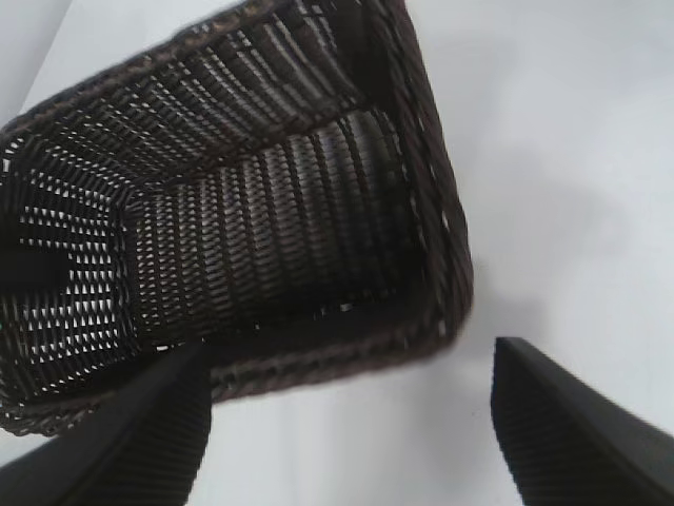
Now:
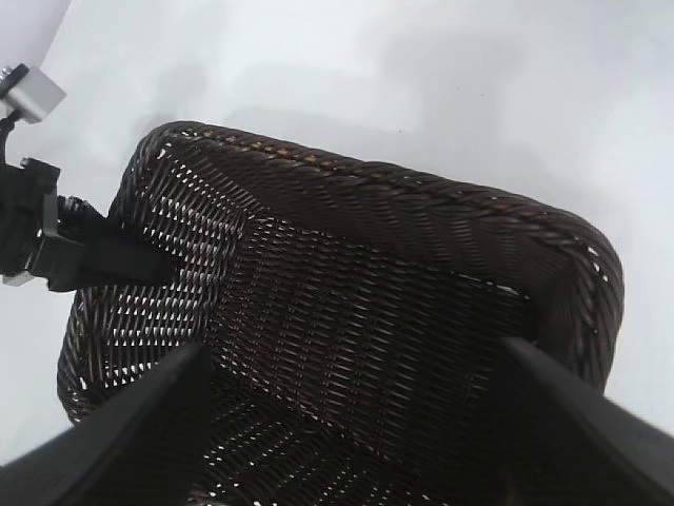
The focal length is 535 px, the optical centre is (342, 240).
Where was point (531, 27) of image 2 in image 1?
[524, 16]
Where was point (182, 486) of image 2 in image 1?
on the gripper
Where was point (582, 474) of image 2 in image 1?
on the gripper
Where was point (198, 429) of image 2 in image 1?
on the gripper
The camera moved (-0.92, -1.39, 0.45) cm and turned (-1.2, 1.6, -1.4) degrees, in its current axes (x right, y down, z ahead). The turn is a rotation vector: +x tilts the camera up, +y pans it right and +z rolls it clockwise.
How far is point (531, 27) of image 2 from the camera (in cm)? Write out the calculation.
In image 1: (524, 16)
Lens distortion: small
Corrected for the turn = (524, 16) rotated by (1.2, -1.6, 1.4) degrees = (515, 9)
Parallax in y = 9 - 27 = -18 px
Pixels from centre = 9 - 240 = -231 px
Depth = (focal length · move down - pixels from centre · move ahead) / parallax = (535 · (-1.39) - (-231) · 0.45) / (-18) = (-743.65 - (-103.95)) / (-18) = -639.7 / (-18) = 35.5 cm
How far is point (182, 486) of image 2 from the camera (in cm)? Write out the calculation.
In image 1: it moves with the camera, so can't triangulate
Depth by eye ≈ 10.4 cm
